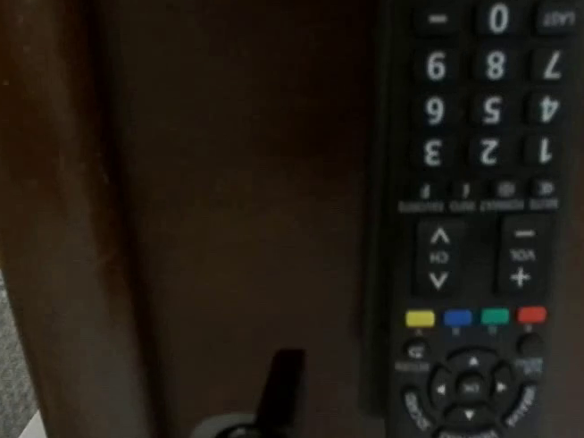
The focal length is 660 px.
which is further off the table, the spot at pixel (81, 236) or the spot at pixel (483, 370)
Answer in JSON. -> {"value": "spot at pixel (483, 370)"}
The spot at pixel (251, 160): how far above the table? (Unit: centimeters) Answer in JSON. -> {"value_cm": 0.0}
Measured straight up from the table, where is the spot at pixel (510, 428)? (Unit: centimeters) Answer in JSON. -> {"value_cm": 5.3}
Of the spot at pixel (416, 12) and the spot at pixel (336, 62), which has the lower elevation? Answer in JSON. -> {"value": "spot at pixel (336, 62)"}
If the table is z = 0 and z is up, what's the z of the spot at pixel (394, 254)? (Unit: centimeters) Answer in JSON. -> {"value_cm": 4.7}
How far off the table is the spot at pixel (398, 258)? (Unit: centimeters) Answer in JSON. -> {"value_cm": 4.8}
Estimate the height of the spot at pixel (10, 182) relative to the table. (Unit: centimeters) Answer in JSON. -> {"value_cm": 2.9}
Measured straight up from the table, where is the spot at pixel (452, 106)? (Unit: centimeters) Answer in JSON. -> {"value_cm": 4.5}
